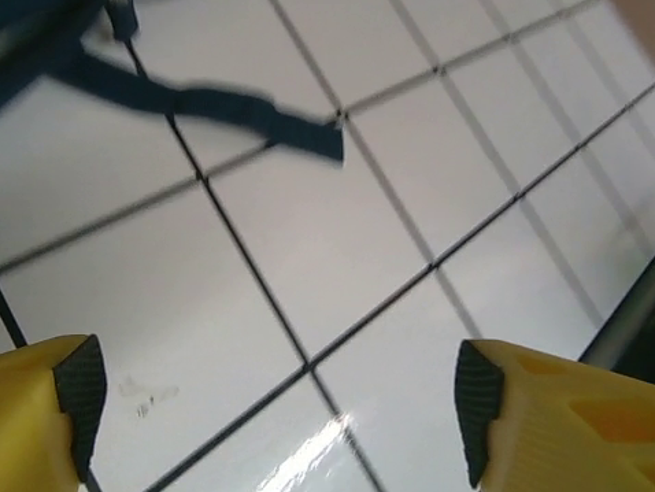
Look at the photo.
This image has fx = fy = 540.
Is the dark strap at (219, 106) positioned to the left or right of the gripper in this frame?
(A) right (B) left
(B) left
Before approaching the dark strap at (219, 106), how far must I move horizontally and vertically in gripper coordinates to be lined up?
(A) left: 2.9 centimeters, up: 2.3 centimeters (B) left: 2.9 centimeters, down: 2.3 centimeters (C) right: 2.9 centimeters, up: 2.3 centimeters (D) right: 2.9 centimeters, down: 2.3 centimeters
(B) left: 2.9 centimeters, down: 2.3 centimeters
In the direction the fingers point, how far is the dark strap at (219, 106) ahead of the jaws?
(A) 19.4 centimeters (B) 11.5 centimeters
(A) 19.4 centimeters
